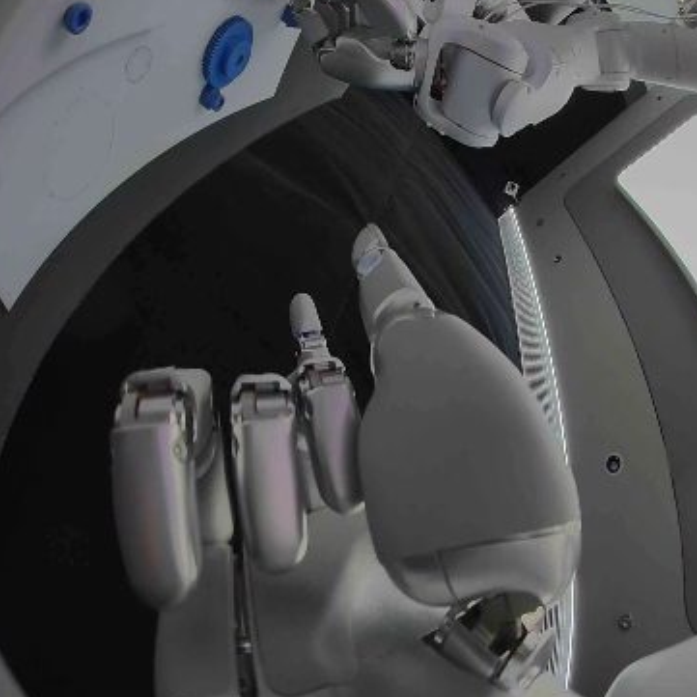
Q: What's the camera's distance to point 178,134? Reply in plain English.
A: In camera coordinates, point 178,134 has a depth of 200 mm.
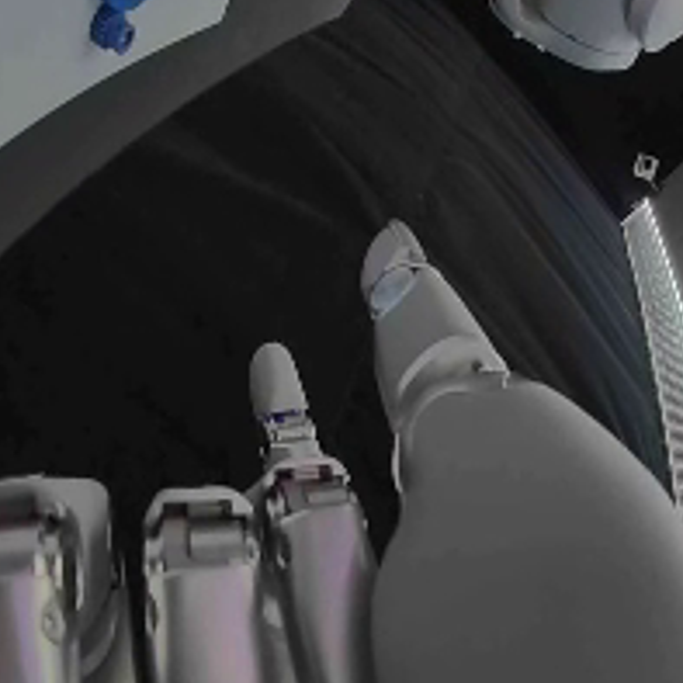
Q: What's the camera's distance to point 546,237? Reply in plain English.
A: In camera coordinates, point 546,237 has a depth of 1803 mm.
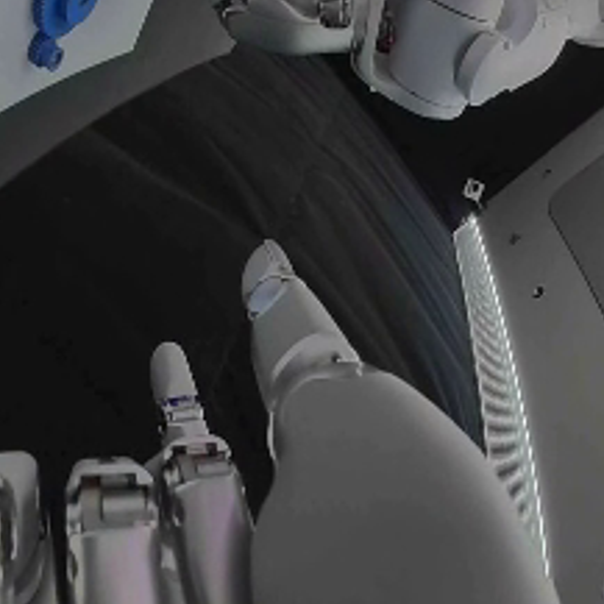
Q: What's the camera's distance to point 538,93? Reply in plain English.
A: In camera coordinates, point 538,93 has a depth of 2491 mm.
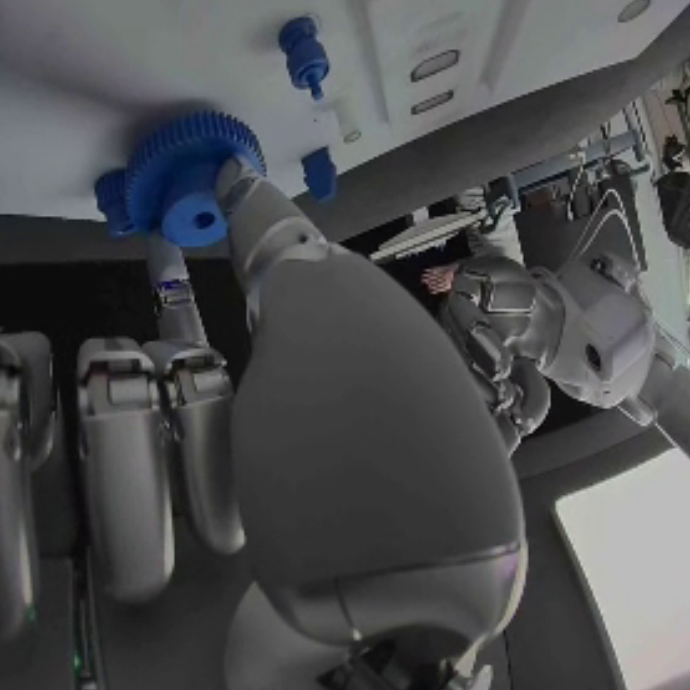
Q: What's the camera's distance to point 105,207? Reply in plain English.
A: In camera coordinates, point 105,207 has a depth of 113 mm.
